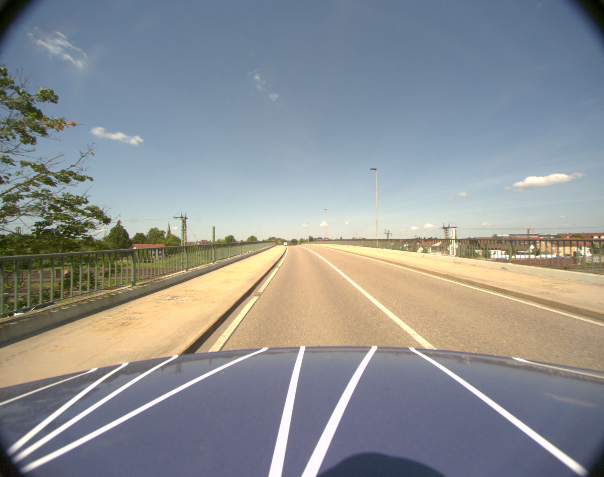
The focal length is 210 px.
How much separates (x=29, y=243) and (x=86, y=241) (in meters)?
1.11

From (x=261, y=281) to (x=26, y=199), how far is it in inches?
246

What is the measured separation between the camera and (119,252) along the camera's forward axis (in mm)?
78907

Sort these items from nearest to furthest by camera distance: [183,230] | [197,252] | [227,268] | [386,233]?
[197,252]
[227,268]
[183,230]
[386,233]

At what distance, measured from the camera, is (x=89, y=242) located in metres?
6.59

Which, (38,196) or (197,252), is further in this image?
(197,252)

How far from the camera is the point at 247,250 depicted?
56.3ft

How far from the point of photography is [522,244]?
24.1ft

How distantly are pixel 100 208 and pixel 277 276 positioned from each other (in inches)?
275

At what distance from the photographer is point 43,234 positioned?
6.50 metres

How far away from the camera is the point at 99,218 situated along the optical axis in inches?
249

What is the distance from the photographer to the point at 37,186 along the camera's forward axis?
581 centimetres

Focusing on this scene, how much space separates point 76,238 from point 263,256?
40.3ft

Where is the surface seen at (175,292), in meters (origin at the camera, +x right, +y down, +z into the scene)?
(-3.71, 1.50, 6.19)

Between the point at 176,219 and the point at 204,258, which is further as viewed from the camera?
the point at 176,219

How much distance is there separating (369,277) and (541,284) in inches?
194

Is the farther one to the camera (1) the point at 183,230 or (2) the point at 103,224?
(1) the point at 183,230

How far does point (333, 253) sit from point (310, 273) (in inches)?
496

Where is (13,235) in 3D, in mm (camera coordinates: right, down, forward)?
(-7351, -132, 5376)

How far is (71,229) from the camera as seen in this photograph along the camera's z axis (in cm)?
702

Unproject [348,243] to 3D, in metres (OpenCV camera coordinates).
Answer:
(6.77, 0.44, 31.96)

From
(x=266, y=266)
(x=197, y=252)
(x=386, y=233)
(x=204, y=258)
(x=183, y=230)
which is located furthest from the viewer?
(x=386, y=233)

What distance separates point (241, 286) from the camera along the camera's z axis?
22.8ft
